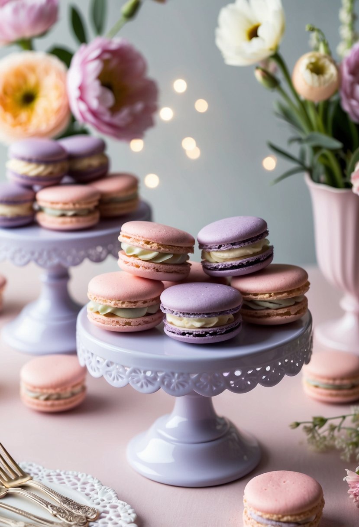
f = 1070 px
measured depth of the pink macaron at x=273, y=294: 67.5 centimeters
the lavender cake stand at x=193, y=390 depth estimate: 64.7 centimeters
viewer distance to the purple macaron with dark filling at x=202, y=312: 64.1 centimeters
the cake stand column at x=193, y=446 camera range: 70.8 centimeters
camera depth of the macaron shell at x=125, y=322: 67.3 centimeters
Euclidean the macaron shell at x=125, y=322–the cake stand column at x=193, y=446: 10.1 centimeters
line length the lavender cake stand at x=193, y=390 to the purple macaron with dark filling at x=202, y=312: 4.8 centimeters
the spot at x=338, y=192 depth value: 83.1 centimeters
